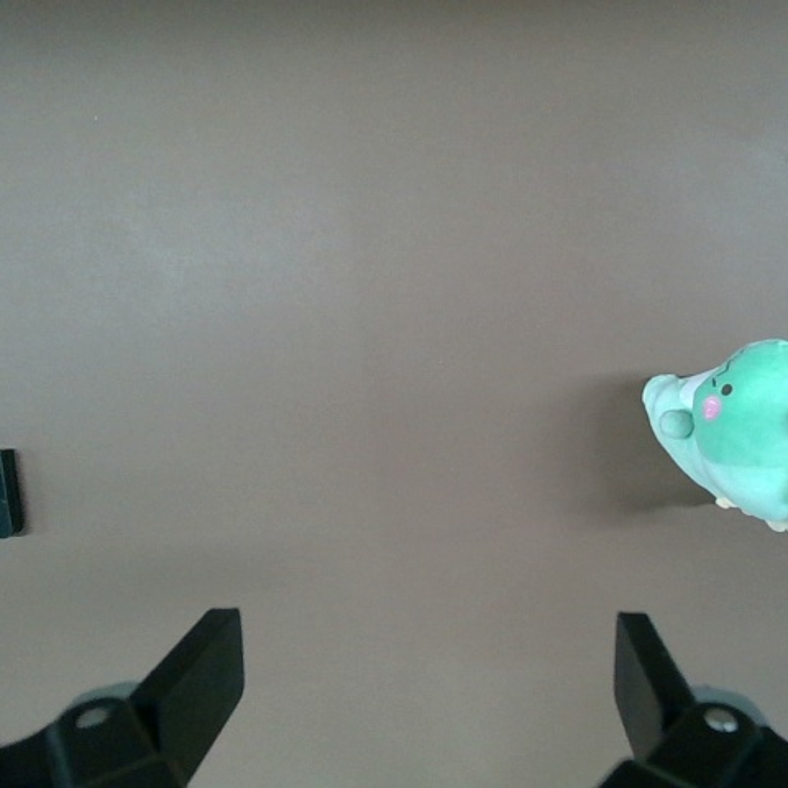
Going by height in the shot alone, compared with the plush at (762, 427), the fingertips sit lower.
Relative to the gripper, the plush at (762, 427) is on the right.
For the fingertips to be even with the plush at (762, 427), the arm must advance 243 millimetres.
